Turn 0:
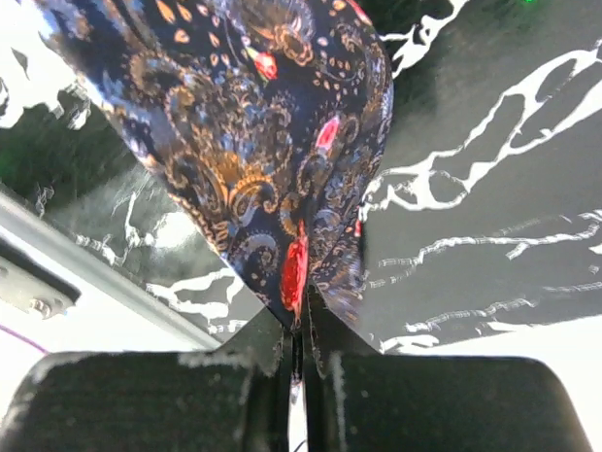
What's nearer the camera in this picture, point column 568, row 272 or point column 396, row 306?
point column 568, row 272
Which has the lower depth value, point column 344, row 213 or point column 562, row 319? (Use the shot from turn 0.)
point column 344, row 213
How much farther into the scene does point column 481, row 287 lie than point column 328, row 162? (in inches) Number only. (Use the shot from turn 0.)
3.1
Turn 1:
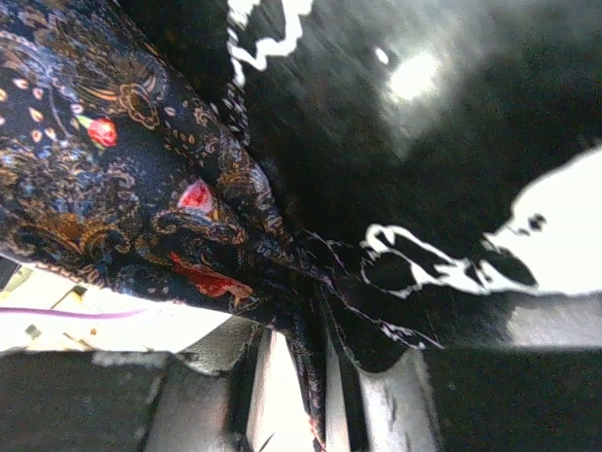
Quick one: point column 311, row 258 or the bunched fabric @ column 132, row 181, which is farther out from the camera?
point column 311, row 258
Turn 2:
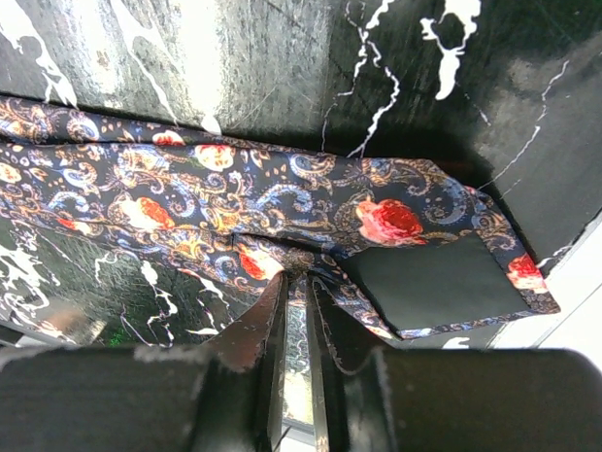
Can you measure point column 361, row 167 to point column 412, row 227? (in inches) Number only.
0.9
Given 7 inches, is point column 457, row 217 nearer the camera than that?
Yep
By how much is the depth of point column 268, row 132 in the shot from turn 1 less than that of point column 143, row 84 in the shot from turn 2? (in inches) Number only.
1.1
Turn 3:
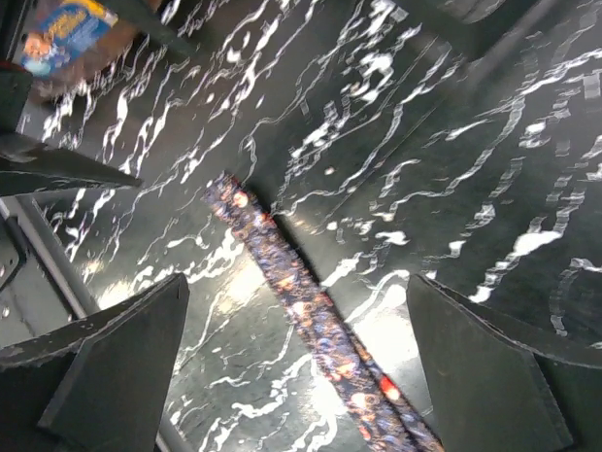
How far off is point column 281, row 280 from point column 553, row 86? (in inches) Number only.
10.3
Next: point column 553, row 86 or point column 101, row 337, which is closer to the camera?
point column 101, row 337
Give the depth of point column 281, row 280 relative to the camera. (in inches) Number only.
13.3
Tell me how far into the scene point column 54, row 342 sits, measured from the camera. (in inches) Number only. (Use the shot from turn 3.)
3.2
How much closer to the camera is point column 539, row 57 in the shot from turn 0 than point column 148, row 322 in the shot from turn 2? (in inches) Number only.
4.2
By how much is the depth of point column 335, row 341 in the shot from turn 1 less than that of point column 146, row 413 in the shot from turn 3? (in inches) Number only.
1.0
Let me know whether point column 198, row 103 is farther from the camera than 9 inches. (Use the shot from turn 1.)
Nope
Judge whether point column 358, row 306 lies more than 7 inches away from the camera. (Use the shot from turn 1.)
Nope
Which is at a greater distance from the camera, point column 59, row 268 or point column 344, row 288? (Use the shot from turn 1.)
point column 344, row 288
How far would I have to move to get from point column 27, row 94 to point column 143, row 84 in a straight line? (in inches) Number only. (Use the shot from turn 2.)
1.9
